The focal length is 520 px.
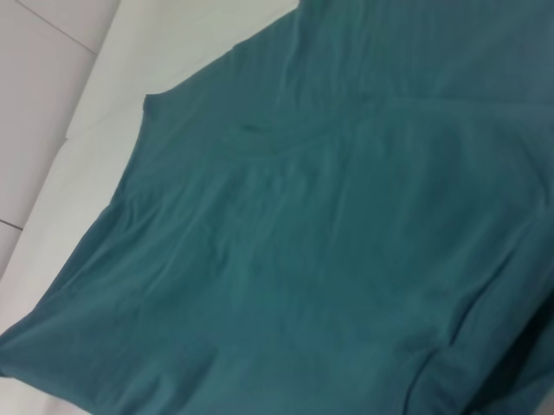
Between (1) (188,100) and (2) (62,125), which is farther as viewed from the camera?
(2) (62,125)

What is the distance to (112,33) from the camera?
105.3 cm

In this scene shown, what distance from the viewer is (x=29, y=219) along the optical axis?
35.87 inches

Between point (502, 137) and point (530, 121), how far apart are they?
1.6 cm

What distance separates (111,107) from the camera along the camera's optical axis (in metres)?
0.855

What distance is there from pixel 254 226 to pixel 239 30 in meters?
0.297

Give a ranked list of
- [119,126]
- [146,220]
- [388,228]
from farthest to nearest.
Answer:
[119,126] > [146,220] > [388,228]

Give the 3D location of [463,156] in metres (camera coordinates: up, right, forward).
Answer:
(0.030, 0.105, 0.305)

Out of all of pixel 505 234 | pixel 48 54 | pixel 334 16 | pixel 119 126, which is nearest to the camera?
pixel 505 234

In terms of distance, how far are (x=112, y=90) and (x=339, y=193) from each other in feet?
2.123

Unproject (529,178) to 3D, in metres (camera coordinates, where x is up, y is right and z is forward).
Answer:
(0.016, 0.127, 0.272)

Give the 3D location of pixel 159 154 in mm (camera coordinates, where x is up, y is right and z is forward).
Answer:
(65, -145, 622)

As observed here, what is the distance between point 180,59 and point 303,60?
0.290 m

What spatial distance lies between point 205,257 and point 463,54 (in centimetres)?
25.4

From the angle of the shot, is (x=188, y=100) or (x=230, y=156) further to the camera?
(x=188, y=100)

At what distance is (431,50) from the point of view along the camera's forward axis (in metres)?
0.366

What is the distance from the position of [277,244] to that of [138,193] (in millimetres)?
278

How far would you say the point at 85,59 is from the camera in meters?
1.053

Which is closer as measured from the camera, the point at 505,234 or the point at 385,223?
the point at 505,234

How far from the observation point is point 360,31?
43.7 centimetres

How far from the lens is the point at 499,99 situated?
308 mm

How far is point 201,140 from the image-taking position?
561mm

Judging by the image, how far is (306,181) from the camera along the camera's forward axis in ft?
1.306
